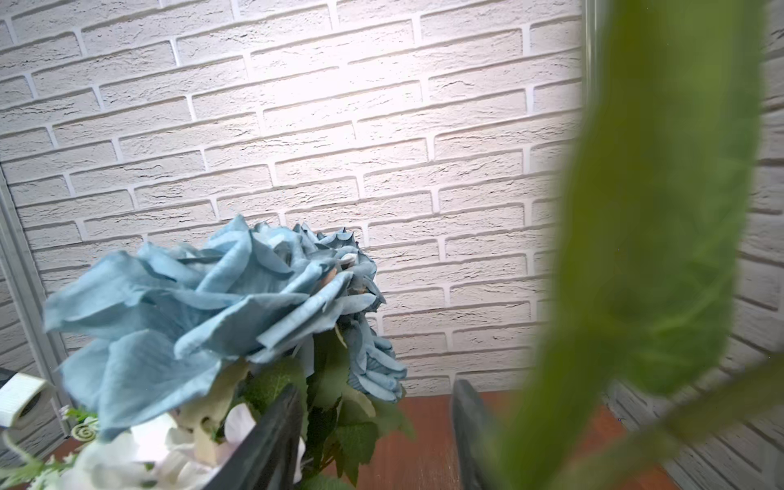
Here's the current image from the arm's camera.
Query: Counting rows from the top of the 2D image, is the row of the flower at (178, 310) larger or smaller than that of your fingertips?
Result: smaller
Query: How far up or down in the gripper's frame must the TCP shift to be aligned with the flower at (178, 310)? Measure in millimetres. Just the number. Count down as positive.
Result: -27
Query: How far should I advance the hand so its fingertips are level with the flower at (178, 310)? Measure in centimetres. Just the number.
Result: 1.0
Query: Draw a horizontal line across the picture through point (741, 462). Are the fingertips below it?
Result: no
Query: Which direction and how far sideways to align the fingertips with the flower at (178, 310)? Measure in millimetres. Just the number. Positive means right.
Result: -64
